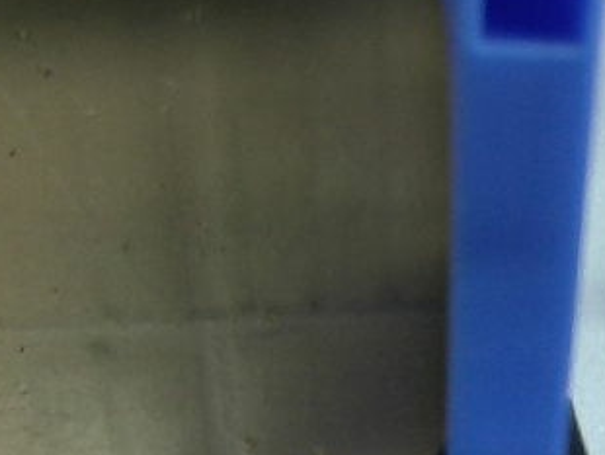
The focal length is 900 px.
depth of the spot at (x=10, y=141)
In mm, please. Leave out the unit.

240

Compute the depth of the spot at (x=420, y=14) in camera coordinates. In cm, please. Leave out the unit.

22.4

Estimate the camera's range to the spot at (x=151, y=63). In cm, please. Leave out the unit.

23.1

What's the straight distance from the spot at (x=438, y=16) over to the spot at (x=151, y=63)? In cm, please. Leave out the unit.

7.3

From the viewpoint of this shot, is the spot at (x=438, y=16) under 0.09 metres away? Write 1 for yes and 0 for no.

0

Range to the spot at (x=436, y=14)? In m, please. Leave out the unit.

0.224

